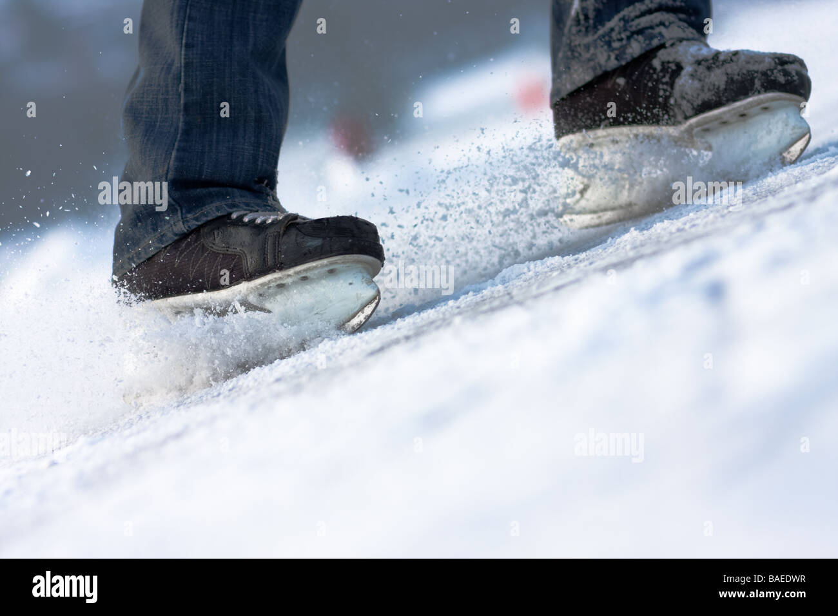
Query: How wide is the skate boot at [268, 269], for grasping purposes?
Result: 97 mm
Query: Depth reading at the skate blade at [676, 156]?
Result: 948 mm
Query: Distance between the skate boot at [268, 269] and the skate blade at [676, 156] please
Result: 463 mm
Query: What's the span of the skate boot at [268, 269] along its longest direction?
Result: 258 mm
